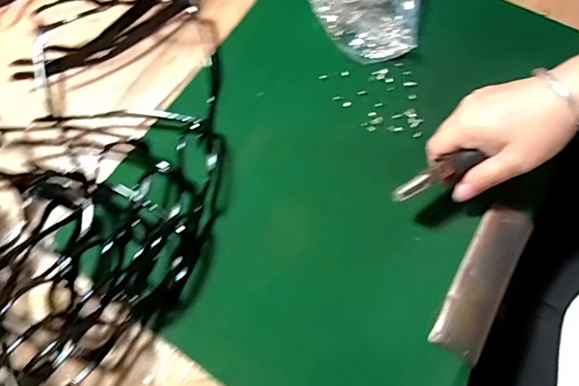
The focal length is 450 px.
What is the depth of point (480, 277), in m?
0.337
